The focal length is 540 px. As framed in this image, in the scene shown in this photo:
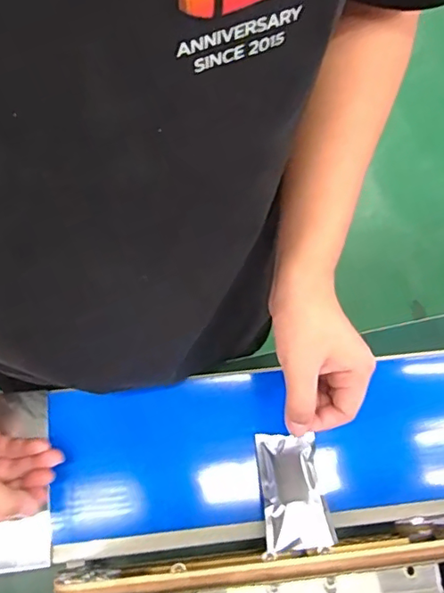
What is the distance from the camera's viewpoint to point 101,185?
0.263 m

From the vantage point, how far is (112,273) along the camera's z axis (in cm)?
32.8

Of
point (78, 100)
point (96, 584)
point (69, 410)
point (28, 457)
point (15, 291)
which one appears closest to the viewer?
point (78, 100)

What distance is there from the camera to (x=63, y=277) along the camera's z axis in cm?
31.3

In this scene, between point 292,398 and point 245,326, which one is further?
point 245,326

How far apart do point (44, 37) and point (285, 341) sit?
282 mm

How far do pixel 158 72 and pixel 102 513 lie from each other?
0.403 m

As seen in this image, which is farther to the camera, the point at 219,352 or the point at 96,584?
the point at 219,352

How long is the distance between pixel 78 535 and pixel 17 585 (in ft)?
0.782

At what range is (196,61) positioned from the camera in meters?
0.218

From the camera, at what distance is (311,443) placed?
500mm

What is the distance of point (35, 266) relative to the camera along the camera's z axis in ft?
0.969

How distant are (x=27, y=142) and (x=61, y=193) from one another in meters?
0.035

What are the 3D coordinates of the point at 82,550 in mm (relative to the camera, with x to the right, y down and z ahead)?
(-121, 220, 460)

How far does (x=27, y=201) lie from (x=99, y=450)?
1.072 ft

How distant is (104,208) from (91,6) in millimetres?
107

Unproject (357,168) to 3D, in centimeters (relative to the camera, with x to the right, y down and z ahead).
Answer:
(10.2, -9.6, 40.6)

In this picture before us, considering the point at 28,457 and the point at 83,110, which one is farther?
the point at 28,457

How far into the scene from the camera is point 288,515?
0.454 metres

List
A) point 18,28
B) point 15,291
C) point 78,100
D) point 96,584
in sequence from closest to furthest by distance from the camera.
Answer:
point 18,28 → point 78,100 → point 15,291 → point 96,584

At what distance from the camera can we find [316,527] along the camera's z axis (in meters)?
0.451

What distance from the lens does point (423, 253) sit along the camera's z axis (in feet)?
5.330

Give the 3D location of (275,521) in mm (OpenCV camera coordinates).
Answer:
(46, 192, 453)
